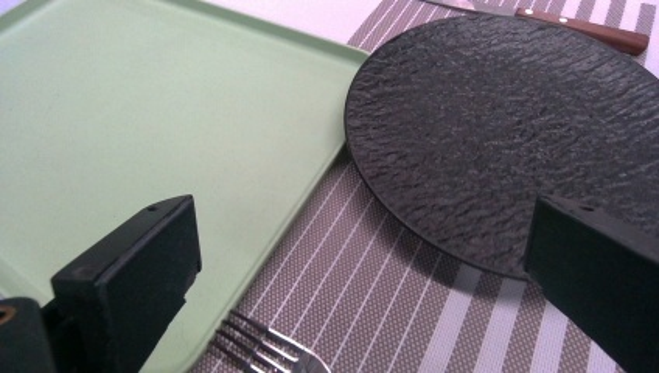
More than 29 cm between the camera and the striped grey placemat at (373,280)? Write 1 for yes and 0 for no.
0
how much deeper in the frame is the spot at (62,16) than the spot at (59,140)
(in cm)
About 8.7 cm
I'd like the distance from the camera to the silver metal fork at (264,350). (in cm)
About 17.3 cm
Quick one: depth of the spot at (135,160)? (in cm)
About 24.2 cm
